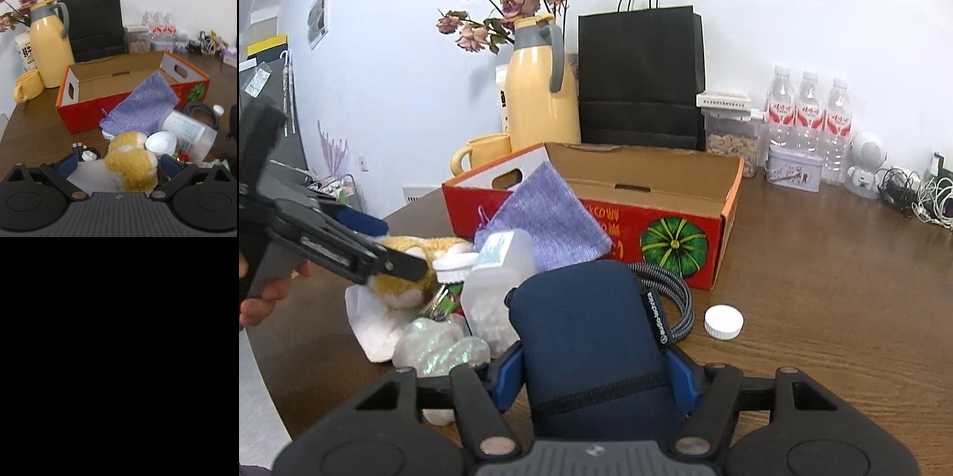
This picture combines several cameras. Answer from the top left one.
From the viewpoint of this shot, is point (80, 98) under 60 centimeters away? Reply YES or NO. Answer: YES
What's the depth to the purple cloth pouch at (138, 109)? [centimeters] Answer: roughly 24.6 centimeters
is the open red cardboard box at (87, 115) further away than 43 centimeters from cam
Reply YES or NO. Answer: NO
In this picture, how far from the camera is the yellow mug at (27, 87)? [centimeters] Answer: roughly 37.3 centimeters
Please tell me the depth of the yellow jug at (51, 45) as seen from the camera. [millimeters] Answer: roughly 343 millimeters
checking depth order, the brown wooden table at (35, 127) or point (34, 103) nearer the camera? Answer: the brown wooden table at (35, 127)
